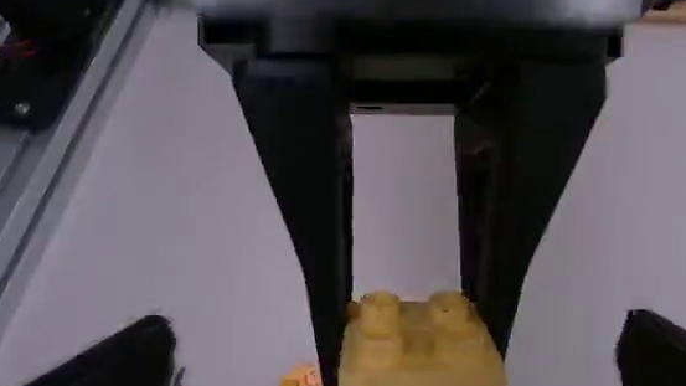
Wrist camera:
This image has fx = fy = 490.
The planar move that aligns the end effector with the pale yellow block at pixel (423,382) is 4 mm right and 2 mm down.
